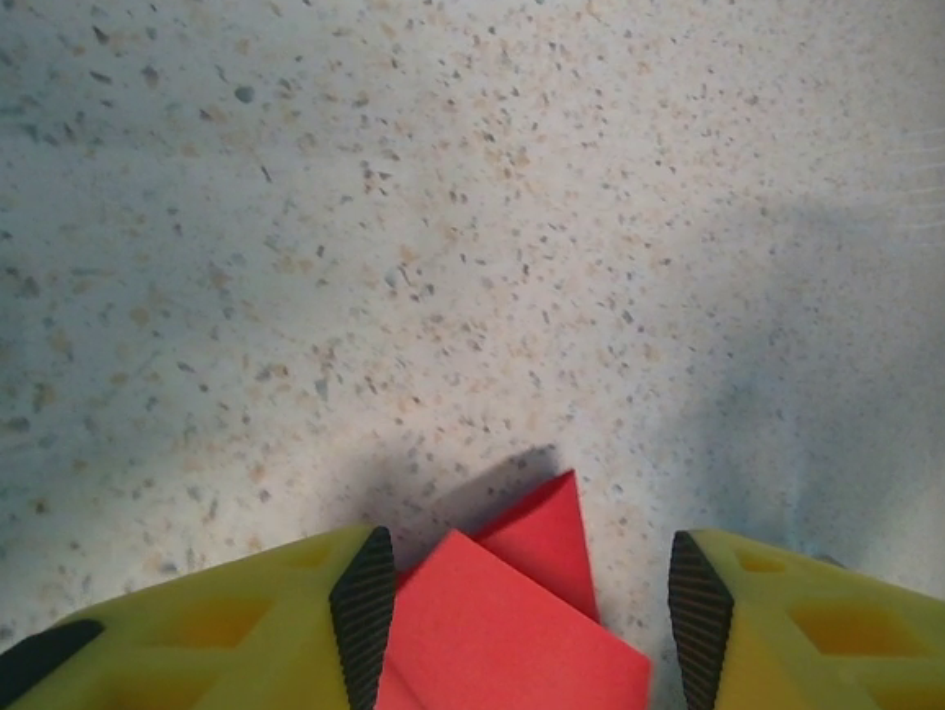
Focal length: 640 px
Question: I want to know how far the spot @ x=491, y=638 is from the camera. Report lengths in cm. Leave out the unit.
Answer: 15.1

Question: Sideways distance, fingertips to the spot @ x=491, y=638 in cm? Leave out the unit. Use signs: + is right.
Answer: -1.0

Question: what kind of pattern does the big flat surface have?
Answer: it's covered in lots of small scattered specks and chips.

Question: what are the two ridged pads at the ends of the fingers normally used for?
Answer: they're for gripping things so they don't slip.

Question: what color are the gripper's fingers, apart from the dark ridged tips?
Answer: the fingers are yellow.

